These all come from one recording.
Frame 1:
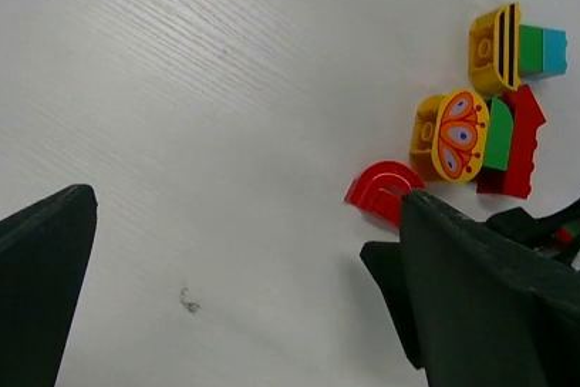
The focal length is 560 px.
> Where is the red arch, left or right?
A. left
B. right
B. right
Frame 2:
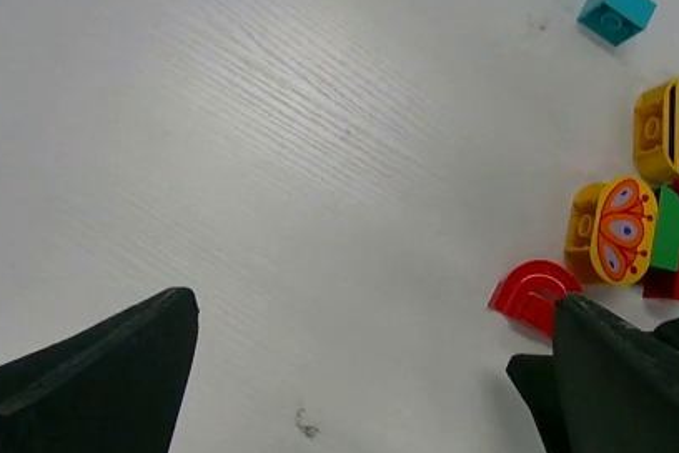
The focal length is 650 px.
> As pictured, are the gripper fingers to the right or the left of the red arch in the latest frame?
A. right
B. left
B. left
